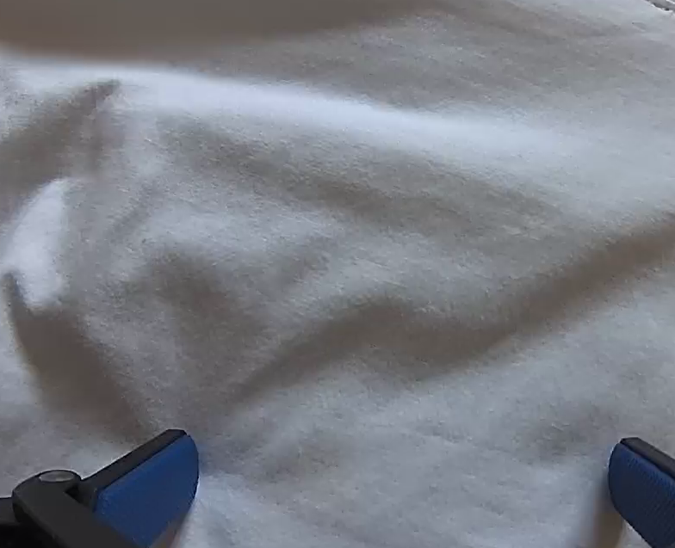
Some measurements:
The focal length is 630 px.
At what distance from the camera does the point at 103,76 appear? Give it in cm.
Approximately 18.6 cm.
Estimate the camera's range to the point at 398,243. Give it in cm.
Approximately 16.2 cm.
The point at 524,16 — depth? Give it in cm.
Approximately 18.8 cm.
depth of the point at 84,340
Give it in cm.
Approximately 15.8 cm.
please estimate depth for the point at 225,292
Give it in cm.
Approximately 16.0 cm.
Depth to the point at 35,465, please. Give it in cm.
Approximately 14.8 cm.
For this image, determine the depth of the point at 297,92. Give it in cm.
Approximately 18.0 cm.
